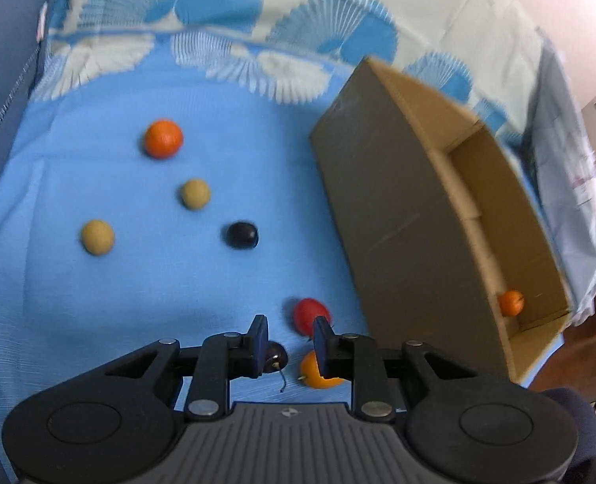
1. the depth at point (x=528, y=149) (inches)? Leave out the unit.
34.7
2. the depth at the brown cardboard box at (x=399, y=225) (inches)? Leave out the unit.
9.5
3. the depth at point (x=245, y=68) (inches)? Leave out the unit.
14.6
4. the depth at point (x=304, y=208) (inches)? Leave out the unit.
12.2
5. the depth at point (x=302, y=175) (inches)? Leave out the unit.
13.0
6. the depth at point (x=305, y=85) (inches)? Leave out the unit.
15.8
